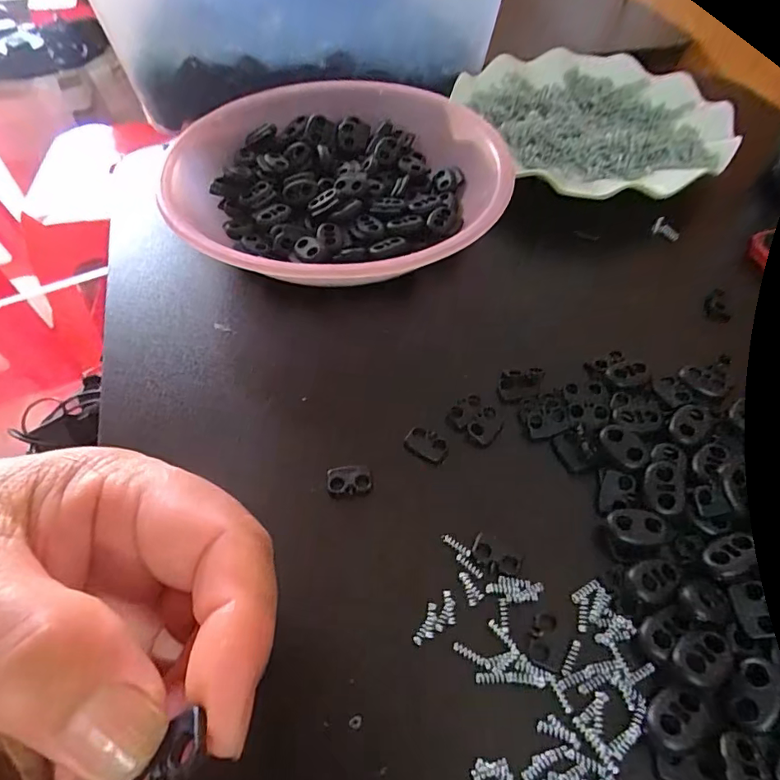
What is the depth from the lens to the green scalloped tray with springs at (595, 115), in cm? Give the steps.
Edges: (449, 98), (734, 122)
True size parallel to the image plane: about 19.5 cm
Size in the image = sqrt((734 - 449)^2 + (122 - 98)^2) = 286 px
Focal length: about 520 px
Distance from the camera = focal length * true size / size in the image = 520 * 19.5 / 286 = 35.5 cm
